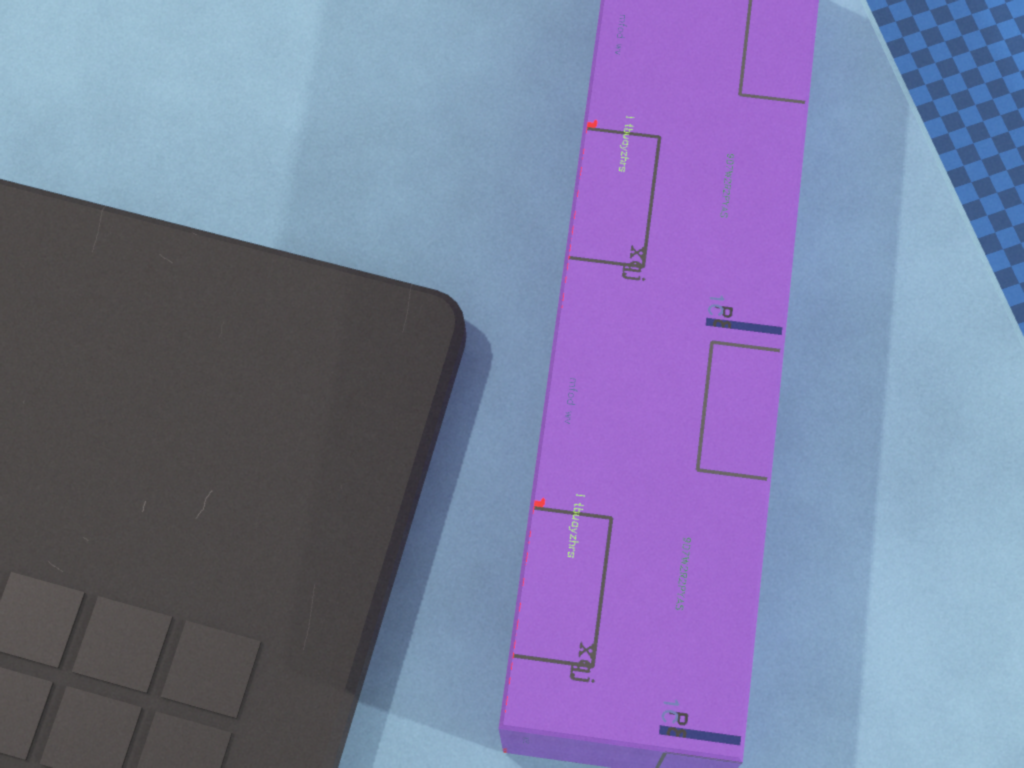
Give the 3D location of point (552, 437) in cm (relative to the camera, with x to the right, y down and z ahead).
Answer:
(0.8, 1.0, 35.4)

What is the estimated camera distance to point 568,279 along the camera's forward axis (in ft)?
1.194

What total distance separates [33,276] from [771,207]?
6.26 inches

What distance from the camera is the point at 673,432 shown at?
0.354m

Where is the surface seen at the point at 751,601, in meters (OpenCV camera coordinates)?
(0.045, 0.041, 0.343)

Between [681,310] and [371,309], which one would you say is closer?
[681,310]

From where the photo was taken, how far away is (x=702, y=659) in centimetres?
34.0

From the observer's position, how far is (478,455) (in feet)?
1.296

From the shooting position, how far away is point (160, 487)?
0.382m

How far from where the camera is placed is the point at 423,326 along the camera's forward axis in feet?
1.285

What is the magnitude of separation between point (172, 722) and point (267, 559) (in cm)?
3.8

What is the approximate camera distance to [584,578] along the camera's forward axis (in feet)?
1.133

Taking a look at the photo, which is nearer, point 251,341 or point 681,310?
point 681,310

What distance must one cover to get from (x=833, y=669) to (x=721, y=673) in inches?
1.94

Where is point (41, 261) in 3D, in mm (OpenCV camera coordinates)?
(-102, -27, 398)

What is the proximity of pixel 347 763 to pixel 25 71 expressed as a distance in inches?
6.98

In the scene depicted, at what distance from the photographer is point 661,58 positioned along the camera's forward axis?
37.8cm

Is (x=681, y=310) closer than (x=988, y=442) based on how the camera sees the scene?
Yes

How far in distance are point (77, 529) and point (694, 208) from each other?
0.469ft

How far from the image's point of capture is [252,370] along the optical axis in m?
0.389

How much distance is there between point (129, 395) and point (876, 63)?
185 millimetres
